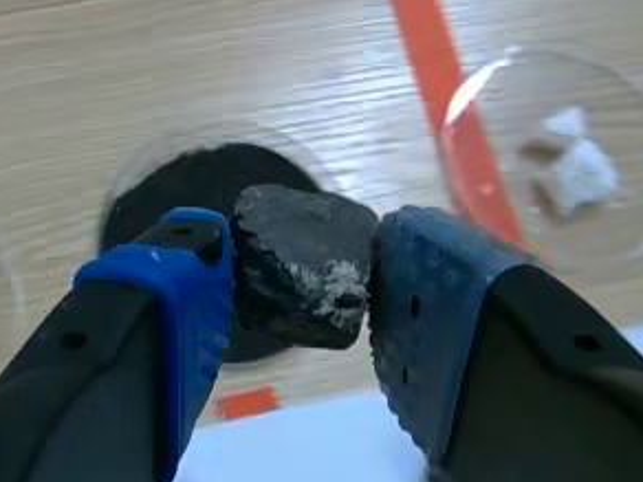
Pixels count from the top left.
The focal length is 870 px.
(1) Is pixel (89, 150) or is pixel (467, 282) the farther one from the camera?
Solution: The farther one is pixel (89, 150).
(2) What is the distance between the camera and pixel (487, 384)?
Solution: I'd say 11.6 centimetres.
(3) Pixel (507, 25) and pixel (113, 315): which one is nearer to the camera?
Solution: It's pixel (113, 315).
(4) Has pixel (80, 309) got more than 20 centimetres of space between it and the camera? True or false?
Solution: False.
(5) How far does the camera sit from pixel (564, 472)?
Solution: 10.1 centimetres.
